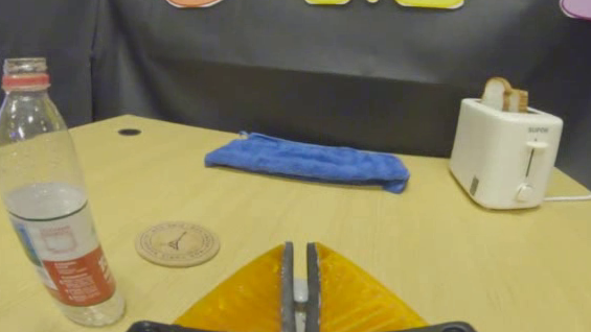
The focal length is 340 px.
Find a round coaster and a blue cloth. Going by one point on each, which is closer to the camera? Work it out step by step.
Round coaster: at (176, 243), depth ≈ 33.1 cm
Blue cloth: at (309, 162), depth ≈ 58.9 cm
Compare the depths: 33.1 < 58.9
Answer: round coaster
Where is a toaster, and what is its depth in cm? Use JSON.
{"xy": [504, 153], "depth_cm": 43.6}
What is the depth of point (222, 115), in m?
0.933
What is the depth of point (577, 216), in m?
0.396
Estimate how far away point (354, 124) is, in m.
0.786
